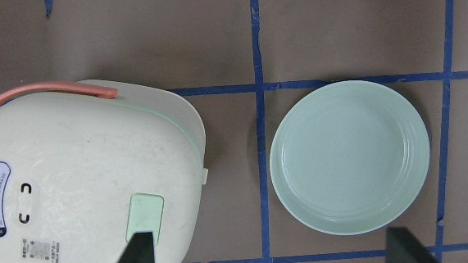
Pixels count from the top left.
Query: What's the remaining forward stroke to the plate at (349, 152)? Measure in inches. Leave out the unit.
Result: 12.6
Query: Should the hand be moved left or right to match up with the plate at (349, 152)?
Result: right
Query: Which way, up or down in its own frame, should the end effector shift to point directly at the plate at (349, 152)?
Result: down
